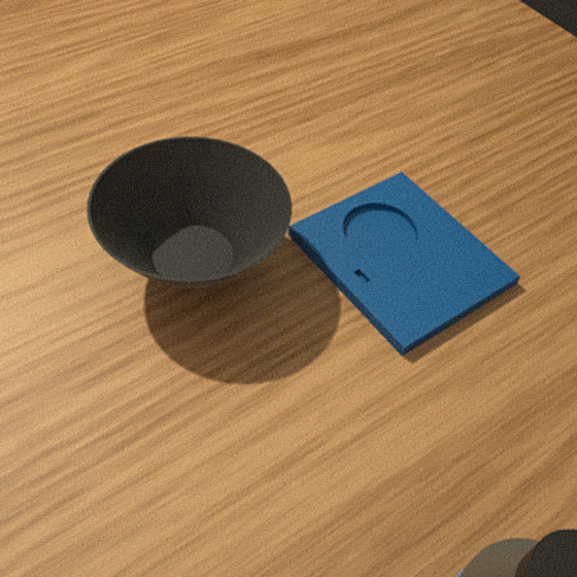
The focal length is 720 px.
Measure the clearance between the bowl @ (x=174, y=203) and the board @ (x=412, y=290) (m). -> 0.028
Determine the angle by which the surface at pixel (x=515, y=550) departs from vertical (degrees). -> 27
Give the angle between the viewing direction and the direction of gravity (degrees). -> 39
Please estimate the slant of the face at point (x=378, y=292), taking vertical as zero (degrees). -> 90
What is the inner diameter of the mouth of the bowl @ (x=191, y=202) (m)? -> 0.104
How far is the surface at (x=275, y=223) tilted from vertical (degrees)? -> 33
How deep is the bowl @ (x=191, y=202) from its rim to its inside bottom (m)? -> 0.042
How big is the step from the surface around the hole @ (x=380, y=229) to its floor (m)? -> 0.004
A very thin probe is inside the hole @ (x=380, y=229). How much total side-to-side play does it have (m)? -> 0.046
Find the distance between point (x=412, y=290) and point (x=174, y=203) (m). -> 0.146
